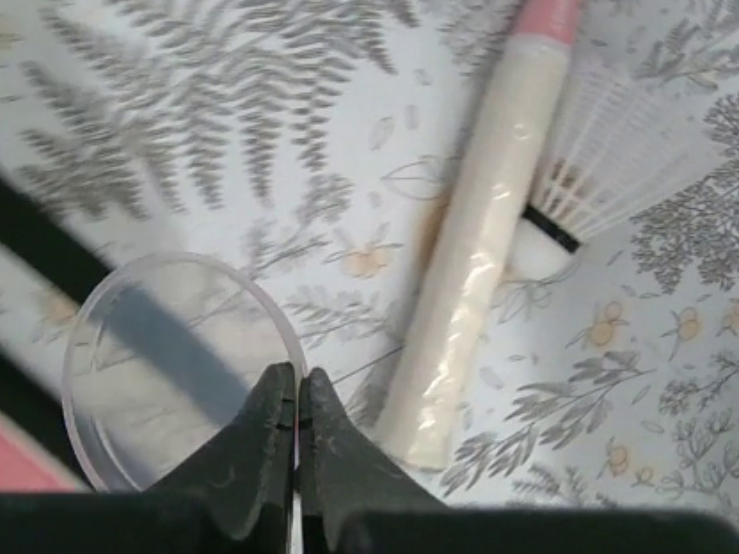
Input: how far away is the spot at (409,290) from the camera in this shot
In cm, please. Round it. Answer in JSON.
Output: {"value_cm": 27}
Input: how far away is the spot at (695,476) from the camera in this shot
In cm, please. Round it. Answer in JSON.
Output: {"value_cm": 34}
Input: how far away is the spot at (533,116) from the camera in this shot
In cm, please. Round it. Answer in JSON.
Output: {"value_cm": 25}
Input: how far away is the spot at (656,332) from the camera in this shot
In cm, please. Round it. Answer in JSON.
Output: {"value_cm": 32}
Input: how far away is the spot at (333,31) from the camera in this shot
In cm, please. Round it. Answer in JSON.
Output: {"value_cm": 25}
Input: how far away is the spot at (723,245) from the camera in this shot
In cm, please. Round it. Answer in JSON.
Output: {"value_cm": 33}
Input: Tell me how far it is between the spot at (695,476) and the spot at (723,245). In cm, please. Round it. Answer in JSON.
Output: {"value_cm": 11}
